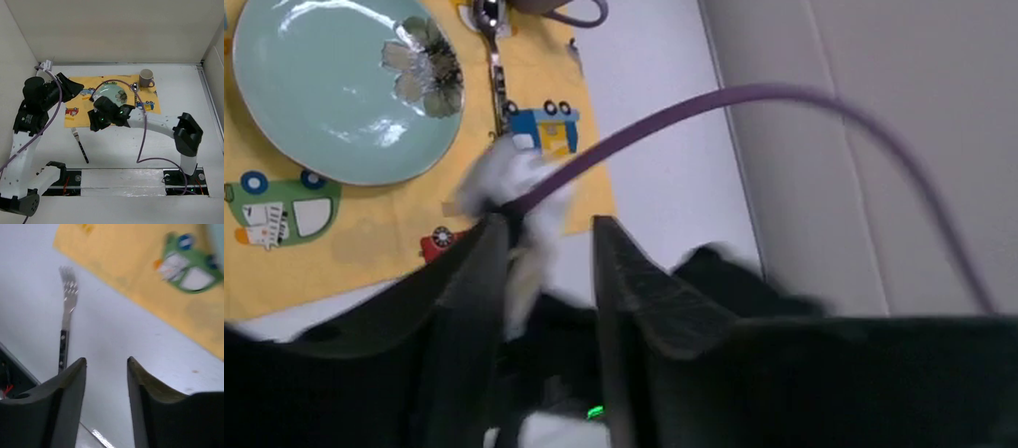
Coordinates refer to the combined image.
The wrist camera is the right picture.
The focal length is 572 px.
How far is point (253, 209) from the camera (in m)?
0.414
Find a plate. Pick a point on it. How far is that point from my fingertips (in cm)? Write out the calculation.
Where the fingertips would meet: at (546, 225), depth ≈ 14.9 cm
Plate: at (339, 73), depth ≈ 47.7 cm
Forward = object depth - fingertip depth = 47.7 - 14.9 = 32.8 cm
Right of the fingertips ≈ -18.7 cm
Down from the fingertips ≈ -9.1 cm
Distance = sqrt(forward^2 + right^2 + down^2) = sqrt(32.8^2 + (-18.7)^2 + (-9.1)^2) = 38.8 cm
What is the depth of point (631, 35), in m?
0.777
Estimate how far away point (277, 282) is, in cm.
41.3
